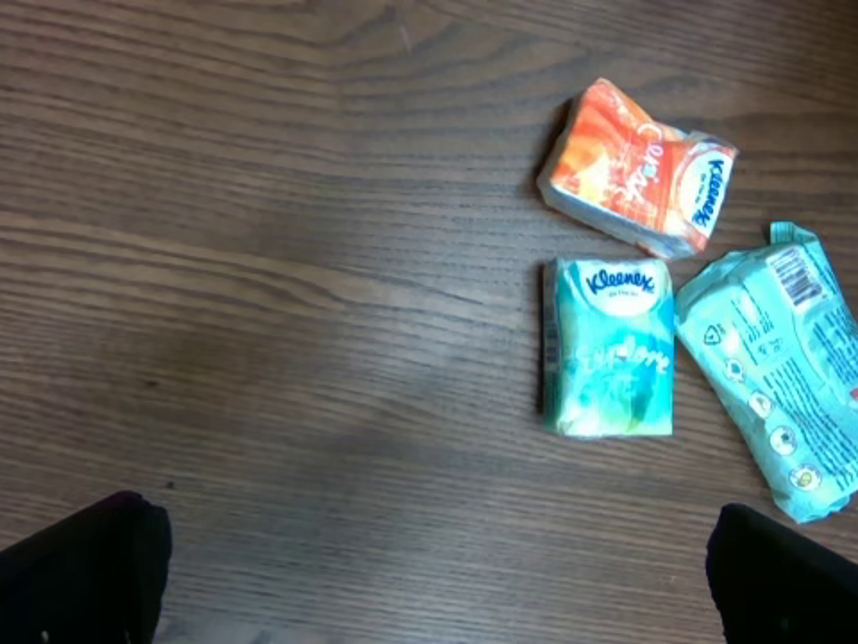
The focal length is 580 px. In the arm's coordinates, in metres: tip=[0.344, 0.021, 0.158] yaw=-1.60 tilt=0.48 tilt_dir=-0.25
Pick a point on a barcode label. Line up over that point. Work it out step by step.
Barcode label: at (790, 265)
Going straight down, the gripper lands at: (389, 405)
Gap right in the image ≈ 0.174 m
Gap up in the image ≈ 0.063 m
Image right, in the arm's axes = (cos(yaw), sin(yaw)) = (cos(-1.60), sin(-1.60)) = (-0.029, -1.000)
Image up, in the arm's axes = (-sin(yaw), cos(yaw)) = (1.000, -0.029)
Move = gap right × image right + gap up × image up = 0.174 × (-0.029, -1.000) + 0.063 × (1.000, -0.029) = (0.058, -0.176) m
Goal = tip + move = (0.344, 0.021) + (0.058, -0.176) = (0.402, -0.155) m
Distance to move = √(0.058² + (-0.176)²) = 0.185 m
Lined up before the move (within 0.02 m)? 0.185 ≥ 0.02, so no
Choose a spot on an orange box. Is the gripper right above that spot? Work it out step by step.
Orange box: at (635, 176)
Going straight down, the gripper lands at: (389, 405)
Gap right in the image ≈ 0.099 m
Gap up in the image ≈ 0.098 m
Image right, in the arm's axes = (cos(yaw), sin(yaw)) = (cos(-1.60), sin(-1.60)) = (-0.029, -1.000)
Image up, in the arm's axes = (-sin(yaw), cos(yaw)) = (1.000, -0.029)
Move = gap right × image right + gap up × image up = 0.099 × (-0.029, -1.000) + 0.098 × (1.000, -0.029) = (0.095, -0.102) m
Goal = tip + move = (0.344, 0.021) + (0.095, -0.102) = (0.439, -0.081) m
Distance to move = √(0.095² + (-0.102)²) = 0.139 m
Lined up (within 0.02 m)? 0.139 ≥ 0.02, so no
